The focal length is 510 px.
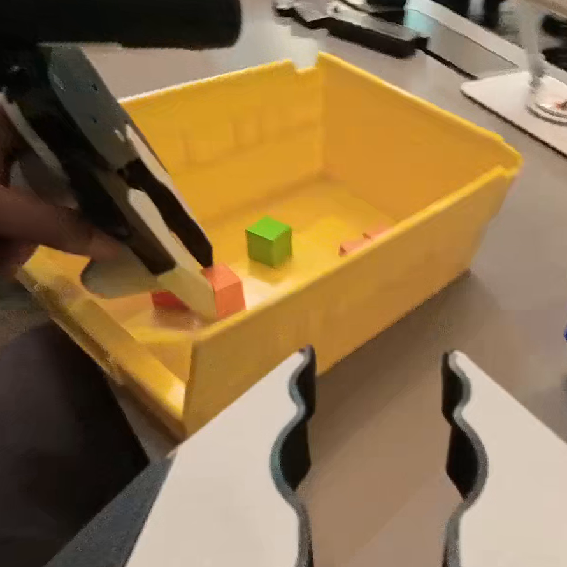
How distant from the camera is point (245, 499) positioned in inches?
3.18

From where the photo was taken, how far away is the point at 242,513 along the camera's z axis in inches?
3.08

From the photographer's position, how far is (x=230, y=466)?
89 millimetres

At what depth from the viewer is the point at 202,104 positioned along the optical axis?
1.422 feet
